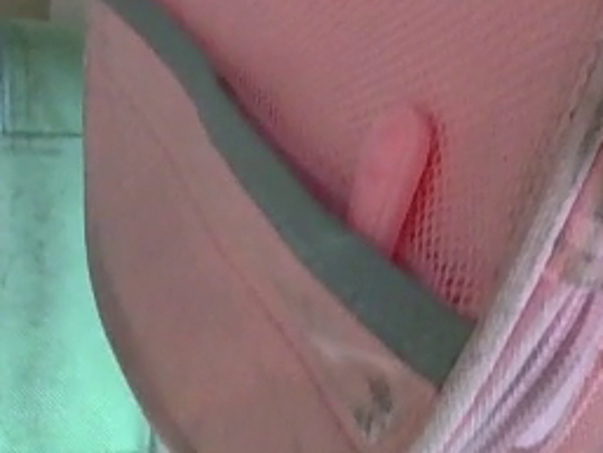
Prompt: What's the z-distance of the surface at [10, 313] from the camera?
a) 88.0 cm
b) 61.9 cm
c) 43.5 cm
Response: c

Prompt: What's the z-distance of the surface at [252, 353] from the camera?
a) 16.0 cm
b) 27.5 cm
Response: a

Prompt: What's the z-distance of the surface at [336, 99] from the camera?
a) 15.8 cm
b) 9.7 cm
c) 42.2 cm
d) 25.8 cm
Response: a

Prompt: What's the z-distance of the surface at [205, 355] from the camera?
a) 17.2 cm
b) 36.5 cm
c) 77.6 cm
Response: a

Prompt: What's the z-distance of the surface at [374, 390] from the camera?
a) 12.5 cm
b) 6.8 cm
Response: a

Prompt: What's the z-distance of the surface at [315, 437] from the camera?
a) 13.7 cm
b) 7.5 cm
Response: a

